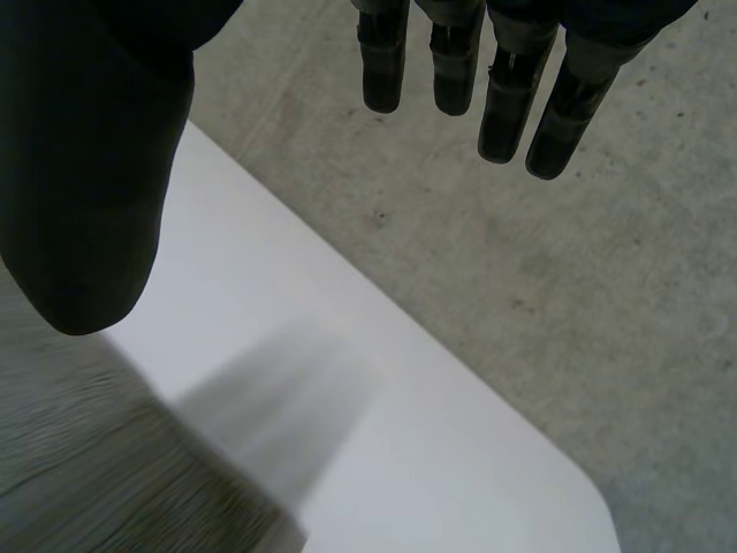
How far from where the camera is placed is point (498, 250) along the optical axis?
0.550 m

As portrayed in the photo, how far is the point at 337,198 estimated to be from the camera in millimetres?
600

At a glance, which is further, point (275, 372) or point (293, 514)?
point (275, 372)

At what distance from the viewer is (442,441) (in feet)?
1.351

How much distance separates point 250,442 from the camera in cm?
28.1

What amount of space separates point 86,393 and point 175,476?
0.066m

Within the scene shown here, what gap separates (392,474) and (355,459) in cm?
3.4

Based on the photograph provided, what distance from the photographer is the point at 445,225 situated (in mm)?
564

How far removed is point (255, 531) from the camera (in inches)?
9.36

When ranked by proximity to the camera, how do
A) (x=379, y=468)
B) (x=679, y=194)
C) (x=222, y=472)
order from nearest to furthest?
(x=222, y=472)
(x=379, y=468)
(x=679, y=194)

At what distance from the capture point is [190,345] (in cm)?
31.5

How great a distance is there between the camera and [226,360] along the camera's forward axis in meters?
0.325

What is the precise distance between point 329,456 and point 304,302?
0.177m

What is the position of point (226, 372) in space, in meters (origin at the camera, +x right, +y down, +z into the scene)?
(-0.096, 0.070, 0.315)

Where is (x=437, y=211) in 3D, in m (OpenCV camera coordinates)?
(0.090, -0.076, 0.563)

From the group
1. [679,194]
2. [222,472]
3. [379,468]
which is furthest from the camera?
[679,194]

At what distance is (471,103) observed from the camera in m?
0.523

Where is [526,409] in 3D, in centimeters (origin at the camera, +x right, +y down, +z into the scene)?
(20.8, 17.6, 58.0)

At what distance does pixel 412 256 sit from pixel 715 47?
1.231 ft

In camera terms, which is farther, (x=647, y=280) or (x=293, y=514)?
(x=647, y=280)

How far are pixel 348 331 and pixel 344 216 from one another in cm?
19.3

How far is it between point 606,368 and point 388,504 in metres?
0.361

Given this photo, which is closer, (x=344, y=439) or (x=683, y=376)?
(x=344, y=439)
